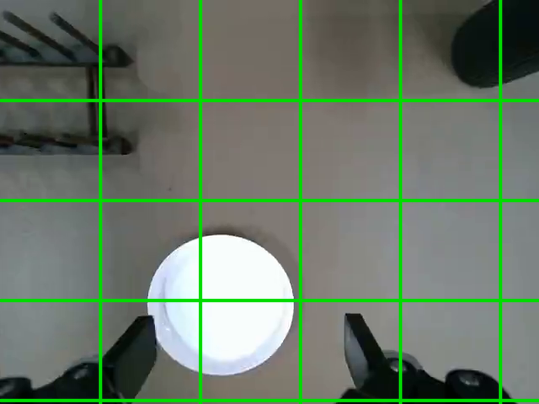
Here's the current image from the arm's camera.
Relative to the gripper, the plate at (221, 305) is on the left.
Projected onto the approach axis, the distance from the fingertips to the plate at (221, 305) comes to 26.4 centimetres.
